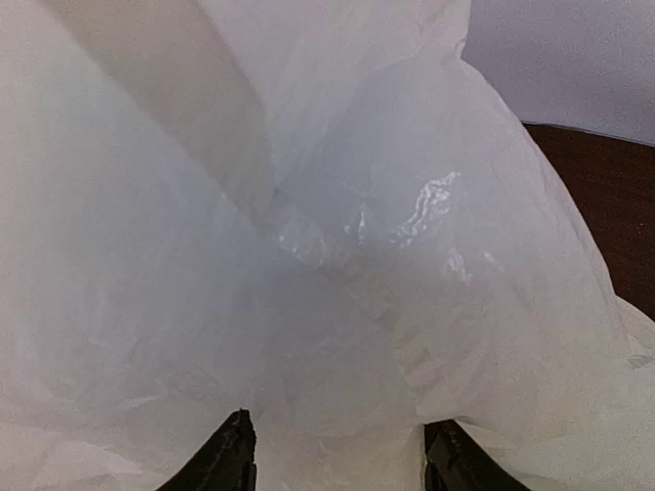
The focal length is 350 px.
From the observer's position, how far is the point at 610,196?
1.244ft

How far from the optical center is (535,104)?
47.7cm

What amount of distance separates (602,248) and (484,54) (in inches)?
13.25

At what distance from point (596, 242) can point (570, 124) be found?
21.9 centimetres

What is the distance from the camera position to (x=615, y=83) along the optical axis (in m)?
0.331

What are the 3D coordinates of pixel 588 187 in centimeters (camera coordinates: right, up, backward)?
(37.3, 8.1, -40.6)

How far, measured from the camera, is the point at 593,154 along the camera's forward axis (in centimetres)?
42.0

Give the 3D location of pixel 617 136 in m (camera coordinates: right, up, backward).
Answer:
(0.450, 0.169, -0.402)

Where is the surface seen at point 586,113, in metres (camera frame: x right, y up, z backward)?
(0.396, 0.203, -0.414)

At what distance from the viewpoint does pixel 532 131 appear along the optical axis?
505 mm

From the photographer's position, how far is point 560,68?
38.0cm

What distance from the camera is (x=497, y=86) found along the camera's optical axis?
0.499 metres

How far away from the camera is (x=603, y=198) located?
1.266 feet

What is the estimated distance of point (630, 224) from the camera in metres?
0.347
